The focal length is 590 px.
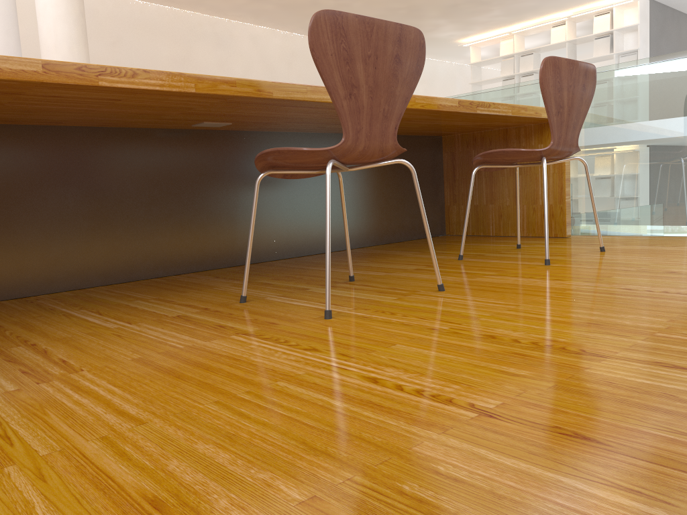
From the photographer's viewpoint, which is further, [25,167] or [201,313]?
[25,167]

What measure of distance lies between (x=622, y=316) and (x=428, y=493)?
0.83 metres

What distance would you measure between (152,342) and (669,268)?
4.86 feet

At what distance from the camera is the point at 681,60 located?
254cm

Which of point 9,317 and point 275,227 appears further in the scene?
point 275,227

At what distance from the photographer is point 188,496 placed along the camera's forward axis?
582 millimetres

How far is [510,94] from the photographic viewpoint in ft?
10.1

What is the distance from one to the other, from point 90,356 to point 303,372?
1.51 ft

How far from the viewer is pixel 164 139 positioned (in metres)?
2.24

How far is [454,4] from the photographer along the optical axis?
837 centimetres

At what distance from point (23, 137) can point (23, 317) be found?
67cm

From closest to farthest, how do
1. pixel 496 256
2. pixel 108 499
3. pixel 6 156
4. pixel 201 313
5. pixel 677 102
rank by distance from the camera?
pixel 108 499 → pixel 201 313 → pixel 6 156 → pixel 496 256 → pixel 677 102

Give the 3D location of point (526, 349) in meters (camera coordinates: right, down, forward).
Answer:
(0.31, 0.16, 1.02)

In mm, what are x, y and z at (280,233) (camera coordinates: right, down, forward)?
(-276, -105, 2620)

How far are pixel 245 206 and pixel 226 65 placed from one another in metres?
6.82

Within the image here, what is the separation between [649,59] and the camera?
23.7 ft

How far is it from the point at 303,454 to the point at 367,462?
75 mm

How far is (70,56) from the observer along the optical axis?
5593mm

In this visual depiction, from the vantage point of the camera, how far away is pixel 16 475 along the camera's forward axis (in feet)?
2.13

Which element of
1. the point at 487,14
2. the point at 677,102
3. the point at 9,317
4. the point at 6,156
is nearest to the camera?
the point at 9,317

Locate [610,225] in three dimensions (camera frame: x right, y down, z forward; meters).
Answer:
(1.27, -0.15, 2.82)

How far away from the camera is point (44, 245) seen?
1979 mm

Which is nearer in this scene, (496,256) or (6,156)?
(6,156)
